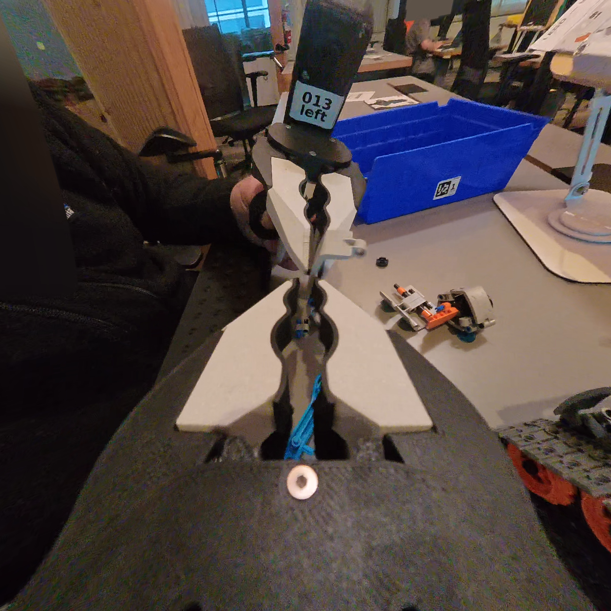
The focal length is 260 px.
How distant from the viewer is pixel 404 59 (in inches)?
56.99

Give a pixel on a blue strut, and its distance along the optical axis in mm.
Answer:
(305, 420), 206 mm

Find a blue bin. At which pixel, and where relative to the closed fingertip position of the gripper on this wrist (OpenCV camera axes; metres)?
[430,155], offset (0.169, -0.190, 0.197)

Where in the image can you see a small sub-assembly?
(439,311)

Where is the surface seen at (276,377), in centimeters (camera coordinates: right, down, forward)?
(-0.9, 2.1, 7.6)

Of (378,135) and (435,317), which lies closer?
(435,317)

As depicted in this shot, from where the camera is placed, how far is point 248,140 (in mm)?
2275

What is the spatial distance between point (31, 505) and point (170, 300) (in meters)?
0.18

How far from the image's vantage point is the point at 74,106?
88.40 inches

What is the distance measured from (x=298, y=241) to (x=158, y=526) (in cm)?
13.3

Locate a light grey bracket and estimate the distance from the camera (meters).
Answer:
[342,248], 0.134 meters

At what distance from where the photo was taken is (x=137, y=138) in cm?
58.7

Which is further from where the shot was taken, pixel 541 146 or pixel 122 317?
pixel 541 146

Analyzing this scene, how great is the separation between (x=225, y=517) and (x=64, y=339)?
8.40 inches

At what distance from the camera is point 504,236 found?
1.185ft

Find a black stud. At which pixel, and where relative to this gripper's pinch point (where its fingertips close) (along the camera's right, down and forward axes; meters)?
(382, 262), offset (0.101, -0.043, 0.188)

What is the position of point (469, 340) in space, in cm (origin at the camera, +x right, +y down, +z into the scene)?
(16.1, 3.4, 25.1)

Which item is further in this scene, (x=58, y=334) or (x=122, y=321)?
(x=122, y=321)

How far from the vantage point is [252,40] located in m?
4.37

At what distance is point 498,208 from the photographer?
41.0cm

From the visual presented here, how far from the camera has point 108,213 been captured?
0.859ft

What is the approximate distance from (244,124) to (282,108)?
1185 millimetres
